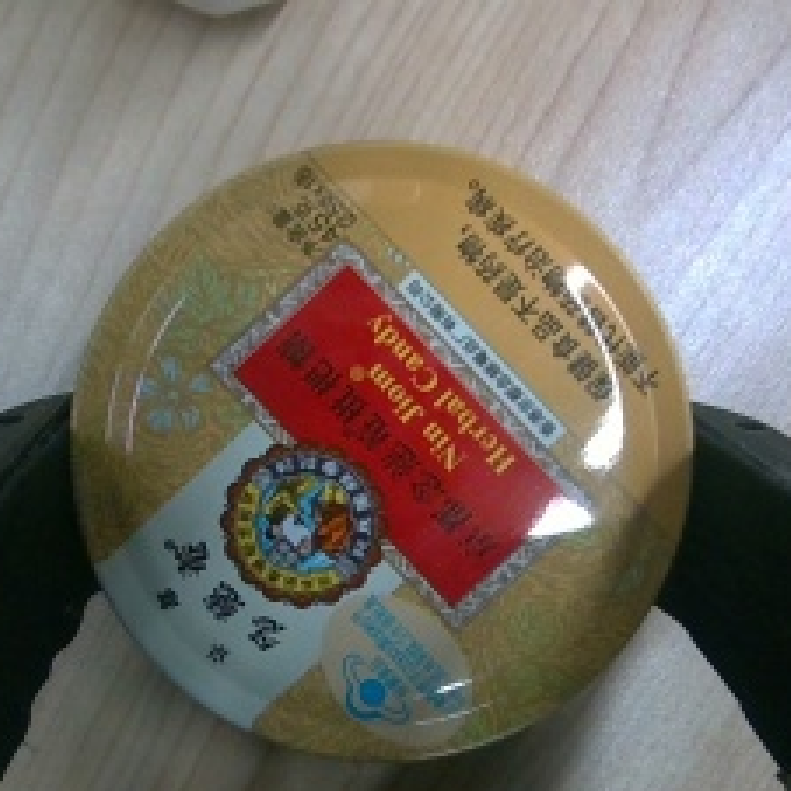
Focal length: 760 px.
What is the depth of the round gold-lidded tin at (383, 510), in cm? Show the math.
True size ≈ 6.2 cm
Endpoints: (383, 145), (383, 757)
Size in pixels = 757 - 145 = 612 px
Distance from the camera = focal length · true size / size in pixels = 760 · 6.2 / 612 = 7.7 cm
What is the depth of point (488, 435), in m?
0.076
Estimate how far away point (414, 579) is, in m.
0.076
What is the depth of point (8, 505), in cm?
7.2
